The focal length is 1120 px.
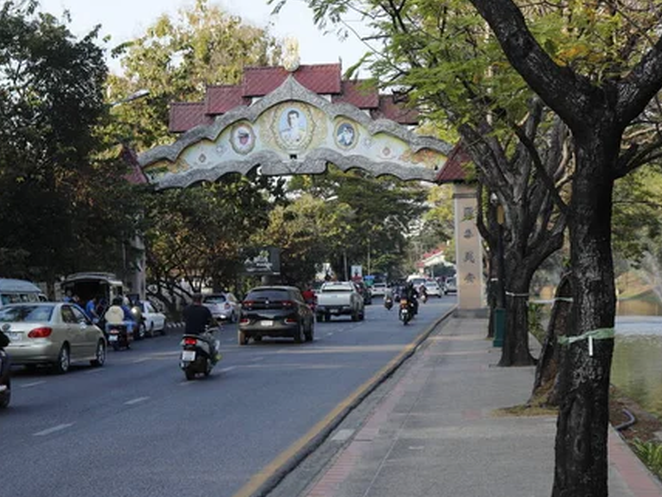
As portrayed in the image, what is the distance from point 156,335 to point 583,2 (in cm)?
3273

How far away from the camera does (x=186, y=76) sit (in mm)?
58193

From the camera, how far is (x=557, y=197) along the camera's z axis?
369 inches

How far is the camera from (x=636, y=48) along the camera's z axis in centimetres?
1369

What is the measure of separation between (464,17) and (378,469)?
6203mm

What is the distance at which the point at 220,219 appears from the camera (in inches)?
2142

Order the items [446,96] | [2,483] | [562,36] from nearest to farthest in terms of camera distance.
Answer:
[2,483] → [562,36] → [446,96]

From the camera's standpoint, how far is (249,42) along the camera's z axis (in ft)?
199

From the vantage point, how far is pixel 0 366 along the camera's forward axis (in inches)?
616

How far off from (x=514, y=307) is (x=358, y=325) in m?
23.5

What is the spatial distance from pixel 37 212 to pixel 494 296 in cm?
1510

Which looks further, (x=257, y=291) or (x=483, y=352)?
(x=257, y=291)

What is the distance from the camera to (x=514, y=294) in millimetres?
21177

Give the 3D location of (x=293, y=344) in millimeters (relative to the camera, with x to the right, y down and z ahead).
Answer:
(-1098, 2776, 32400)

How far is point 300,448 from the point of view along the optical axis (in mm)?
11788

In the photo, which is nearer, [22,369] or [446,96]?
[446,96]

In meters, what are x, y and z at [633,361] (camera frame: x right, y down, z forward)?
(6.87, 2.56, 25.52)

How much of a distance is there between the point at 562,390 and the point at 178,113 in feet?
139

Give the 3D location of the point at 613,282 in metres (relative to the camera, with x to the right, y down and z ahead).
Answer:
(1.63, 0.20, 6.48)

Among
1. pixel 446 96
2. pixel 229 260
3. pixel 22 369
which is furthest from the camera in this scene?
pixel 229 260

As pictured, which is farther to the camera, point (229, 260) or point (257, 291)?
point (229, 260)

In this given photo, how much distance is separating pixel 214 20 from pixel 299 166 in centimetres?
1928

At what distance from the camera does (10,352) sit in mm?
22113
